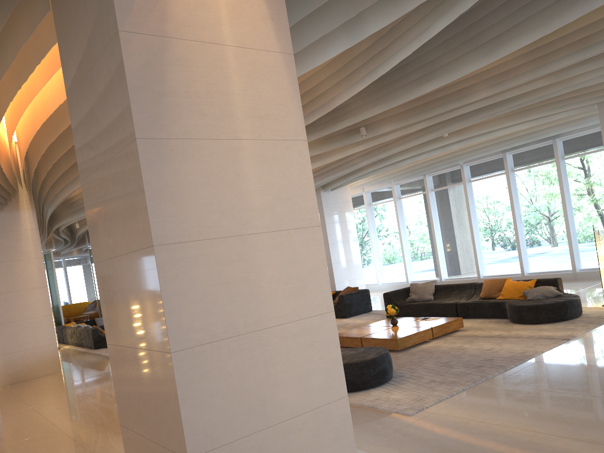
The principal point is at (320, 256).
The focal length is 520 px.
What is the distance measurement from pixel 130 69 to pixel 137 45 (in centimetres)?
16

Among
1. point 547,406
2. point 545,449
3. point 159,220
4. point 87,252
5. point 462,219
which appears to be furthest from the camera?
point 87,252

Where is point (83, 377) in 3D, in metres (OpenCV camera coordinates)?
(-4.61, 2.35, 10.19)

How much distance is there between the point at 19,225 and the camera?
11.1 m

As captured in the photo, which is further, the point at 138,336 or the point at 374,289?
the point at 374,289

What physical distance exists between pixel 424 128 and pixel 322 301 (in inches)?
276

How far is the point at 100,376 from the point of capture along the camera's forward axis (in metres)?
9.94

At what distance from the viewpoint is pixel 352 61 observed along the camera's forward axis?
594 centimetres

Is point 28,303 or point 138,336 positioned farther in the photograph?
point 28,303

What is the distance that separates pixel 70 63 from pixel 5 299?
28.7 feet

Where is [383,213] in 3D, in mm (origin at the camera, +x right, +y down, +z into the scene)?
(2179, -1490, 17932)

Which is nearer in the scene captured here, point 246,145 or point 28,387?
point 246,145

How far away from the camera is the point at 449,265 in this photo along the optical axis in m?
16.1

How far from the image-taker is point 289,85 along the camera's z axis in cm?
372

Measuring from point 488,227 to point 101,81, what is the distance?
13.1 m

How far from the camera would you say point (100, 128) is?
3.46 metres

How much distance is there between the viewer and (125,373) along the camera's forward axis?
3733 millimetres

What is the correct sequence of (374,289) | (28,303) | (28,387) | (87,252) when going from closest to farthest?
(28,387) < (28,303) < (374,289) < (87,252)

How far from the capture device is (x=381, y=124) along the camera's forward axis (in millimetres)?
8626

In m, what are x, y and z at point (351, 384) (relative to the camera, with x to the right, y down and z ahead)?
(0.37, 1.47, 6.03)

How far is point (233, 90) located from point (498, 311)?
282 inches

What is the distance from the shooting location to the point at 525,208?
13.9 meters

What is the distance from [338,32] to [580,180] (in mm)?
9948
